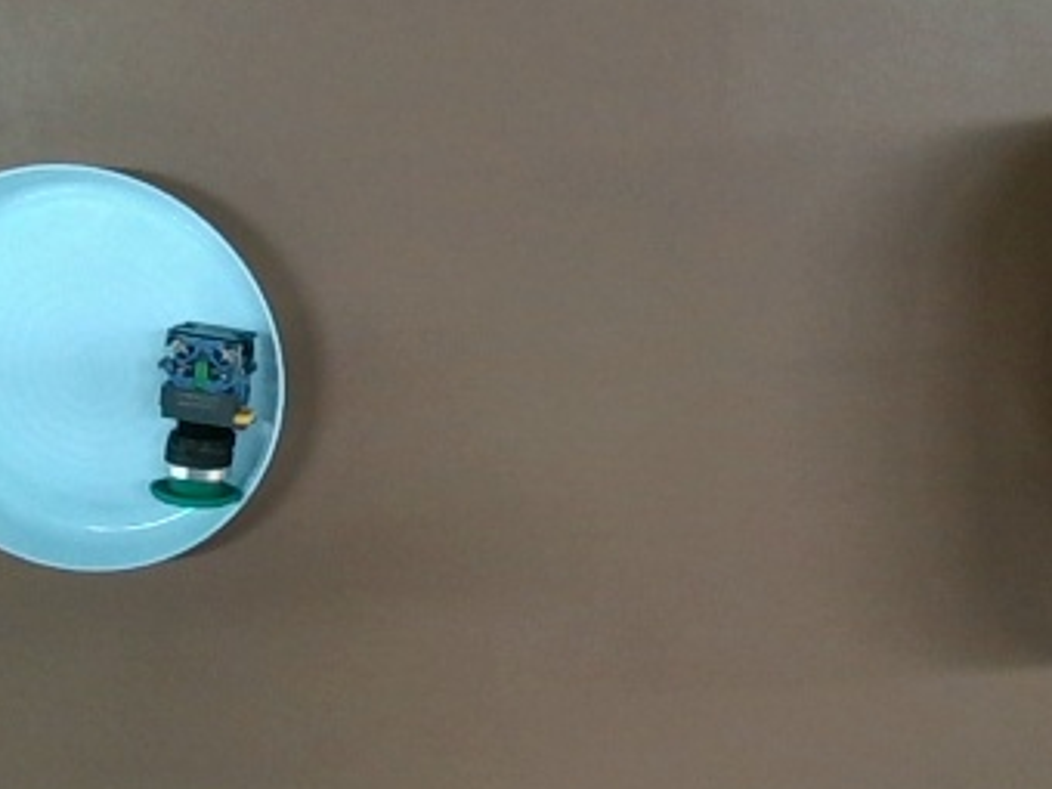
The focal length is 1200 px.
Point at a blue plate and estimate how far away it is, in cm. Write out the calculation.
Pixel: (29, 301)
Endpoints: (77, 168), (77, 567)
Apparent size = 567 - 168 = 399 px
Actual size: about 18.2 cm
Depth = focal length * actual size / apparent size = 1200 * 18.2 / 399 = 54.7 cm
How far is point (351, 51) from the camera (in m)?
0.514
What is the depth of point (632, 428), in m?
0.549
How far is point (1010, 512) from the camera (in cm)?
55.5
